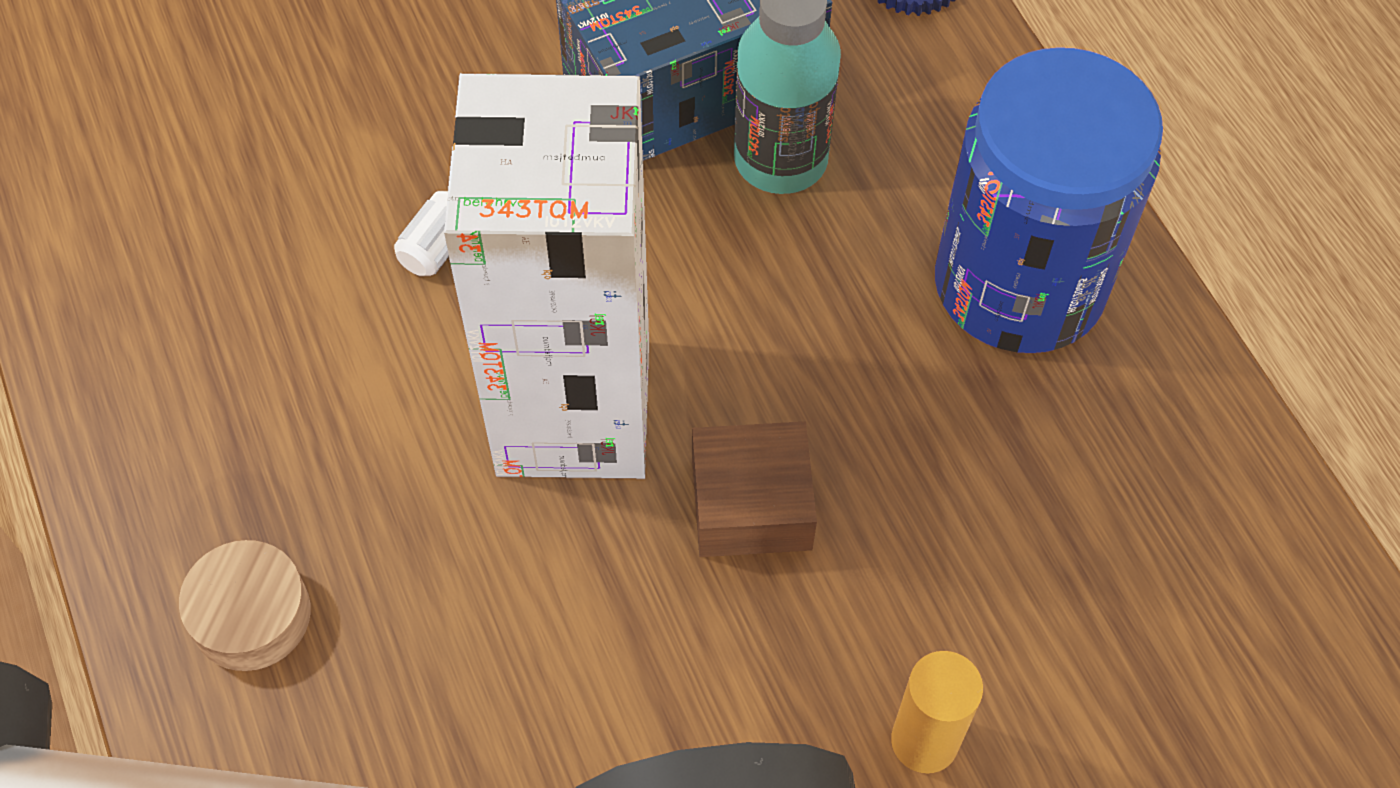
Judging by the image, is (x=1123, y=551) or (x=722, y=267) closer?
(x=1123, y=551)

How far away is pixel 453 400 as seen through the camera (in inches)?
32.31

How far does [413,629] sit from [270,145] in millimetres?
277

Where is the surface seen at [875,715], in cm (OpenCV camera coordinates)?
(7.5, 13.7, 74.9)

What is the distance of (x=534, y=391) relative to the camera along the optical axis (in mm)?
730

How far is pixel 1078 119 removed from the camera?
0.737 m

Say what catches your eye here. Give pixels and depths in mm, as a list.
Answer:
- box [553,269]: 648 mm
- block [753,489]: 766 mm

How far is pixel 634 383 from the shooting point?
72.3cm

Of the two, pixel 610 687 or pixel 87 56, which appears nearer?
pixel 610 687

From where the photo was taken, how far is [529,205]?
2.078ft

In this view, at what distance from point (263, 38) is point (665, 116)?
8.93 inches

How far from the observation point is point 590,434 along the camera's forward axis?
0.764 meters

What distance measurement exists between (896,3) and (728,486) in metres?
0.311

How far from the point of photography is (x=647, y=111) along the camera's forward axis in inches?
33.64

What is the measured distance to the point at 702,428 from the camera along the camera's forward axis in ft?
2.560

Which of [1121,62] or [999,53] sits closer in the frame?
[999,53]

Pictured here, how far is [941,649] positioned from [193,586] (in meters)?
0.323

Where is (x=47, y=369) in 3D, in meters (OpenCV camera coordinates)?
(-0.307, -0.012, 0.827)
